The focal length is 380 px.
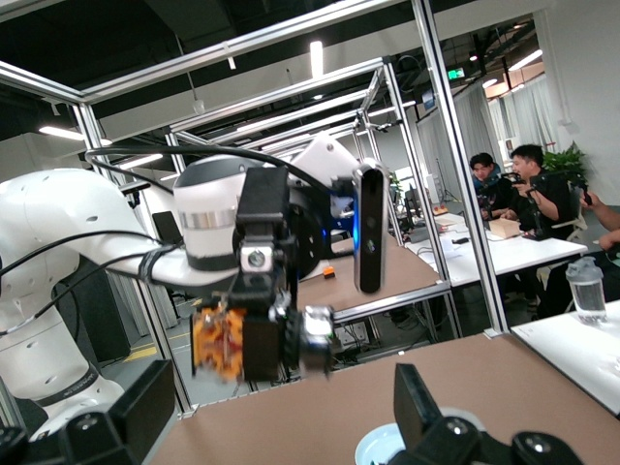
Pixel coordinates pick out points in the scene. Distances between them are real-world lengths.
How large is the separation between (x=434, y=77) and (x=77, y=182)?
3.561ft

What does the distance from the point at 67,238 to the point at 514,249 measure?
2.282 metres

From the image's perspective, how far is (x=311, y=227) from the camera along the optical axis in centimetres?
29.9

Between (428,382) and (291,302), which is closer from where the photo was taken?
(291,302)

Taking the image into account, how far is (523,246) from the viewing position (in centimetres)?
218.1

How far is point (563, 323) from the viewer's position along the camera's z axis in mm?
1219

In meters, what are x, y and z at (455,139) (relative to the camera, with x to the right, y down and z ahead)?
(0.459, -0.305, 1.196)

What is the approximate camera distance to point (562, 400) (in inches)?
34.95

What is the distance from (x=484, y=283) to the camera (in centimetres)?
125.1

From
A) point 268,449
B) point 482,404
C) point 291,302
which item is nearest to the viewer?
point 291,302

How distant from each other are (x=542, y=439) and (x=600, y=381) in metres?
1.084

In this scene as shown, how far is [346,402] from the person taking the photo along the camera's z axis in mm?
1137

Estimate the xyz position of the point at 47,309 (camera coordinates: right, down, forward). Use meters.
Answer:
(-0.436, 0.124, 0.612)

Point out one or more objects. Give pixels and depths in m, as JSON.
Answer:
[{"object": "switch", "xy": [247, 345], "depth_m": 0.233}]

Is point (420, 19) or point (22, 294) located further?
point (420, 19)

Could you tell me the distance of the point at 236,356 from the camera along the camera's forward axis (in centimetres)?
23.7

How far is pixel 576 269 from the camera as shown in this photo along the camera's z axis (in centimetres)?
115.5

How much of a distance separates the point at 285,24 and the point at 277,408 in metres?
1.212
